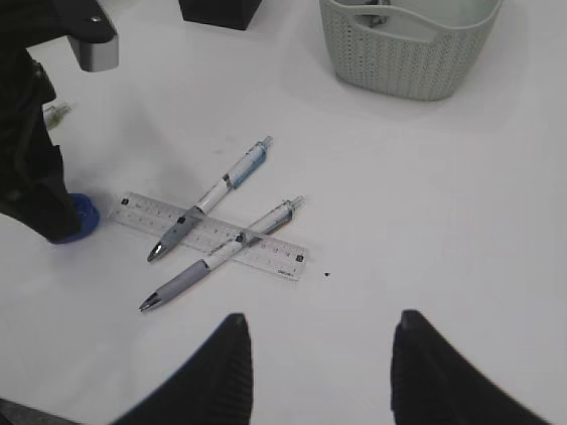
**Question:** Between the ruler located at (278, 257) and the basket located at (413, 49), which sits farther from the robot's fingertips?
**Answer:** basket

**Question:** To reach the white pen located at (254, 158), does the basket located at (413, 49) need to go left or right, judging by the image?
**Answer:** left

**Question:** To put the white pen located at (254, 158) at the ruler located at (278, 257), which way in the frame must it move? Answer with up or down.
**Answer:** down

